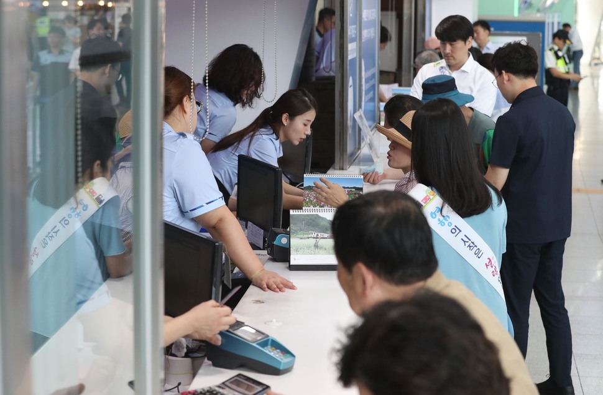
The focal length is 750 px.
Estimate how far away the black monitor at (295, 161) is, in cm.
451.6
